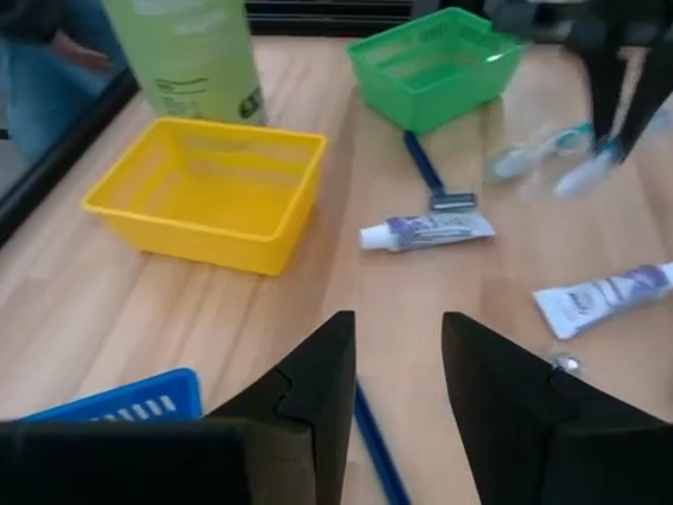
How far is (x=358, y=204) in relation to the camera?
15.12 inches

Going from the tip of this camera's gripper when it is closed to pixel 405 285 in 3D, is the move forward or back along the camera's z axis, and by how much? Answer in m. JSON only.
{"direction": "forward", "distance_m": 0.216}

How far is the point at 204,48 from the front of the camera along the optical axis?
0.374m

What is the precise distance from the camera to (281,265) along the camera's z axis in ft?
1.095

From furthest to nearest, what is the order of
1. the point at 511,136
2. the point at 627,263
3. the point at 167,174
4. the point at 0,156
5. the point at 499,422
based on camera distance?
the point at 0,156 > the point at 511,136 > the point at 167,174 > the point at 627,263 > the point at 499,422

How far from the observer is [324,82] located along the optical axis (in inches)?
20.41

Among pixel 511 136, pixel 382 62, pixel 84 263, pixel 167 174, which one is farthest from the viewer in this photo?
pixel 382 62

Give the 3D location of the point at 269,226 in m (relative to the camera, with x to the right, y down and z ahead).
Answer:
(-0.053, -0.021, 0.369)

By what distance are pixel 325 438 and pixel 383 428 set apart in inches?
8.06

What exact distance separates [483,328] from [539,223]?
0.965 feet

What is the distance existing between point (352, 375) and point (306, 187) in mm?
244

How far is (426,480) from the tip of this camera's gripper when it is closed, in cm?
16.9

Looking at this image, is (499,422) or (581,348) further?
(581,348)

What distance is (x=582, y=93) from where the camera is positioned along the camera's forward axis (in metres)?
0.469

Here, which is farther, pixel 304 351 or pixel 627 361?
pixel 627 361

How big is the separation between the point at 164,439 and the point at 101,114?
0.534 meters

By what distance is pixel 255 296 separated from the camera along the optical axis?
329 mm

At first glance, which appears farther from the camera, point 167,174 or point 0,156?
point 0,156

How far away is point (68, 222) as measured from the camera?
39.8 cm

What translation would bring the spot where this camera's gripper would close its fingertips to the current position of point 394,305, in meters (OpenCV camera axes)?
(0.025, 0.016, 0.206)

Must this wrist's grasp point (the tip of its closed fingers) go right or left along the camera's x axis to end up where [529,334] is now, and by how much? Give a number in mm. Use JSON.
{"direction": "right", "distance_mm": 111}

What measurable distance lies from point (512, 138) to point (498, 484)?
40.7cm

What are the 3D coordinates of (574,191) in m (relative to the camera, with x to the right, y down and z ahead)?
(0.199, -0.051, 0.369)

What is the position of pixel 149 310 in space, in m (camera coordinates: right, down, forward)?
(-0.133, 0.041, 0.329)

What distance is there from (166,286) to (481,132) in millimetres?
317

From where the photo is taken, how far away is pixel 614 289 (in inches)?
11.10

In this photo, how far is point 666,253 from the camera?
1.061 feet
